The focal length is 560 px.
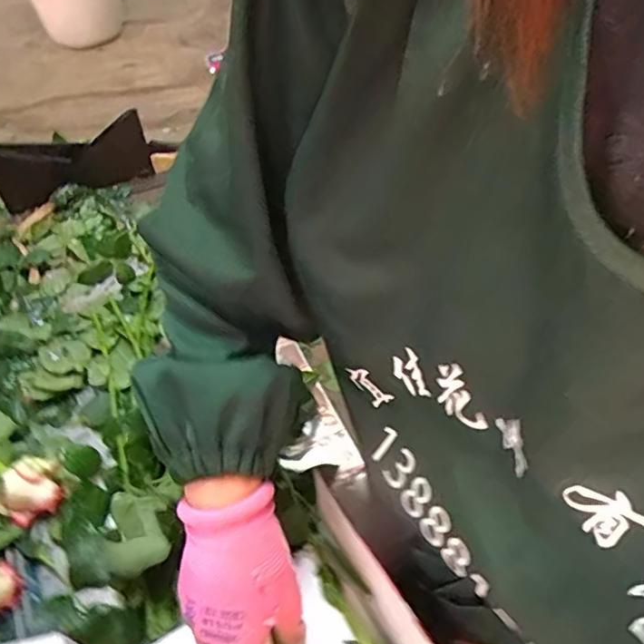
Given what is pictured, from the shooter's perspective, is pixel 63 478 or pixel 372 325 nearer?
pixel 372 325

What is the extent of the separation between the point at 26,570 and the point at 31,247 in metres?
0.50

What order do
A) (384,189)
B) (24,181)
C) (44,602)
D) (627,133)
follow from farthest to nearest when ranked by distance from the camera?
(24,181) → (44,602) → (384,189) → (627,133)

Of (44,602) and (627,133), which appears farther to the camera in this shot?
(44,602)

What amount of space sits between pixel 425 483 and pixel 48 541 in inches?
17.42

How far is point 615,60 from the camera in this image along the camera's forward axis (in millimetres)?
155

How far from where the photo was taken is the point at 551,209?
0.17 metres

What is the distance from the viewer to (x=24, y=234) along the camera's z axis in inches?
34.67

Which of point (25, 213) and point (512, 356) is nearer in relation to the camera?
point (512, 356)

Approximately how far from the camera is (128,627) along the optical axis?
48.7cm

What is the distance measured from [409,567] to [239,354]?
19.1 cm

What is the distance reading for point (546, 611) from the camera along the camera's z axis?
24.6 centimetres

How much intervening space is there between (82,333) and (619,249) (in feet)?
2.32

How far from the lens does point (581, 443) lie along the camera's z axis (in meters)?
0.20

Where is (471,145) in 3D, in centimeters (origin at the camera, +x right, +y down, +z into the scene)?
(5.4, -6.4, 20.6)

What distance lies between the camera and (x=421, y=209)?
24.0 cm

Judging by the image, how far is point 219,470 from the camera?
1.069 feet

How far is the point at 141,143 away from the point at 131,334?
411mm

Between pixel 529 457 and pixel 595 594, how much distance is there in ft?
0.19

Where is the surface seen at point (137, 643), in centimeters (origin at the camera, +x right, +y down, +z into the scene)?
(-16.4, 28.5, 48.7)

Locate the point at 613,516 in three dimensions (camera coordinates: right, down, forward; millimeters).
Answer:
(108, 73, 213)

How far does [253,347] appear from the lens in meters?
0.34

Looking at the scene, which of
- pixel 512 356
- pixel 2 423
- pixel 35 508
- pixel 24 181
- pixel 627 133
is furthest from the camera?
pixel 24 181
